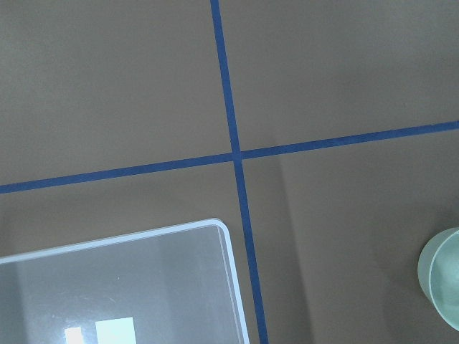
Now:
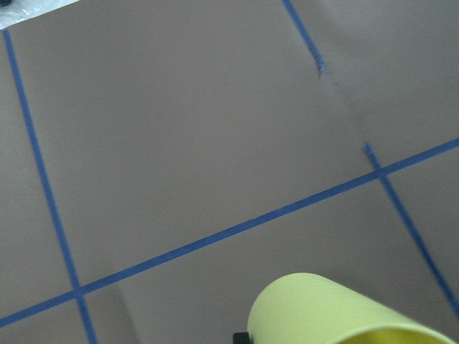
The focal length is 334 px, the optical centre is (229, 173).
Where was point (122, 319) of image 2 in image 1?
[279, 191]
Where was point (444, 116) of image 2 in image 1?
out of view
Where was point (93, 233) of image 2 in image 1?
[261, 100]
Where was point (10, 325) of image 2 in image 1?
[163, 171]
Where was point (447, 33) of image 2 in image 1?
out of view
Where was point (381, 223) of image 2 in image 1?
out of view
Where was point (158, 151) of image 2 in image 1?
[344, 30]
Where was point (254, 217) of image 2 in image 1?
[430, 124]
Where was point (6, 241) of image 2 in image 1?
[167, 88]
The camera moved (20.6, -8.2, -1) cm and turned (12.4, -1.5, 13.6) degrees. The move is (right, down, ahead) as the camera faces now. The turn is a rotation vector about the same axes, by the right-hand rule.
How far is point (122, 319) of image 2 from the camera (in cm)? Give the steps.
Same point in image 1: (279, 191)
Lens distortion: small
With the camera's turn undone = (279, 191) rotated by (-12.4, 1.5, -13.6) degrees = (301, 251)
Parallax in x = 301 - 122 = 179 px
Pixels from centre = 301 - 229 = 72 px
Depth = (focal length * move right - pixels from centre * move ahead) / parallax = (334 * 20.6 - 72 * (-1)) / 179 = (6880.4 - (-72)) / 179 = 6952.4 / 179 = 38.8 cm
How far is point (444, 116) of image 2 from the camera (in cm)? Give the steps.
Same point in image 1: out of view, so can't triangulate
Depth: about 41.8 cm
